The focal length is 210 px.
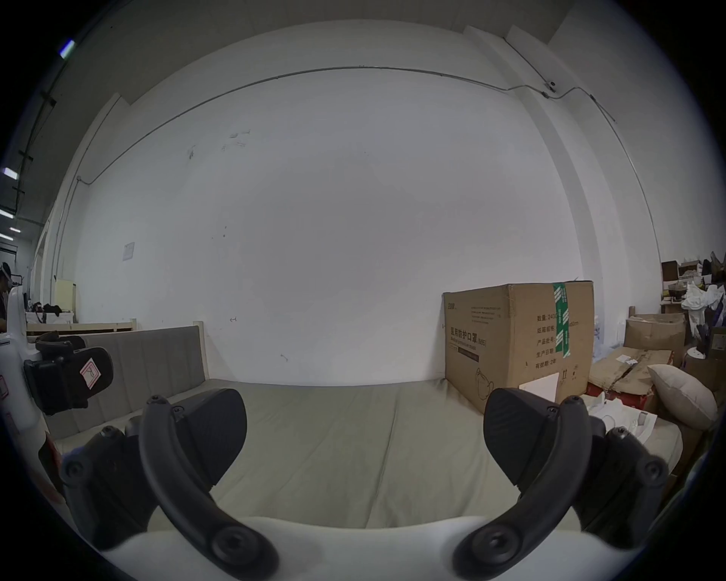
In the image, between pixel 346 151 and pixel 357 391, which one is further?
pixel 346 151

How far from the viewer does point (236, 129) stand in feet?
4.145

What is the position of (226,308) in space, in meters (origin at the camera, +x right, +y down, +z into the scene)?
(-0.846, 0.112, 1.159)

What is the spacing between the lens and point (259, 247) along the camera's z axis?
118.9 cm

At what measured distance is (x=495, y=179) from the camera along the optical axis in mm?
1224

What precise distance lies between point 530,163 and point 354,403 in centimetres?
218.2

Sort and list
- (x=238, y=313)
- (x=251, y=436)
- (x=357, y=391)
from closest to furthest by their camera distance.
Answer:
(x=251, y=436) → (x=357, y=391) → (x=238, y=313)

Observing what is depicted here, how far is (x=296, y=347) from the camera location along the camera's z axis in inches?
45.30

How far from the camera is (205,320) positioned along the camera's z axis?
45.29 inches

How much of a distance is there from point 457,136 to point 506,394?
181.0cm

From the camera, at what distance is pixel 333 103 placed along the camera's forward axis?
1.279 meters

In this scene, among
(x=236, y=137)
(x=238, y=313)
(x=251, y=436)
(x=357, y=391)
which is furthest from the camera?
(x=236, y=137)

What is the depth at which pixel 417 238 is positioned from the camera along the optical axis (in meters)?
1.201

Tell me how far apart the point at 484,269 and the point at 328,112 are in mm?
1616

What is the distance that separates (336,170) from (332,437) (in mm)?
1408

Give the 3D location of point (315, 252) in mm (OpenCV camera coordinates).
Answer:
(-268, -218, 1191)

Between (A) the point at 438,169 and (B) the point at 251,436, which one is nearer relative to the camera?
(B) the point at 251,436

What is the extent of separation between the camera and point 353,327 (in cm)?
116.4

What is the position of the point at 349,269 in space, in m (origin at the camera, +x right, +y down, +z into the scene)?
(-0.072, -0.116, 1.186)

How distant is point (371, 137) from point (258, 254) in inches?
42.85

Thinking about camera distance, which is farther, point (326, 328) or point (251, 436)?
point (326, 328)

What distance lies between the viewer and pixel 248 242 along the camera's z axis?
3.904 ft

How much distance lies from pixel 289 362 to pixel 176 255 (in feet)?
3.829
